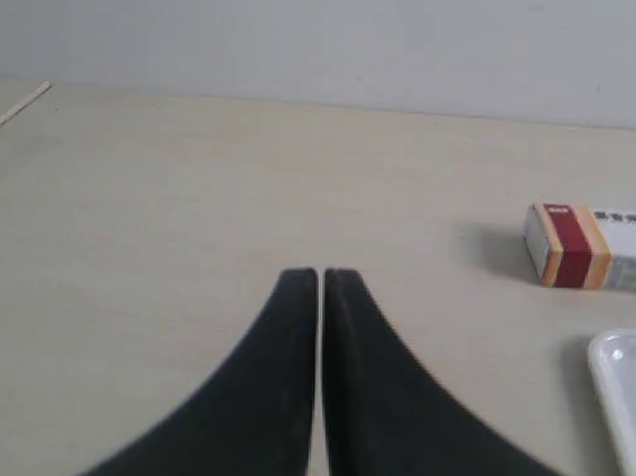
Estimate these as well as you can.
Q1. Is the medicine box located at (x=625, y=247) within a radius of 50 cm around the gripper fingertips? Answer yes or no.
A1. yes

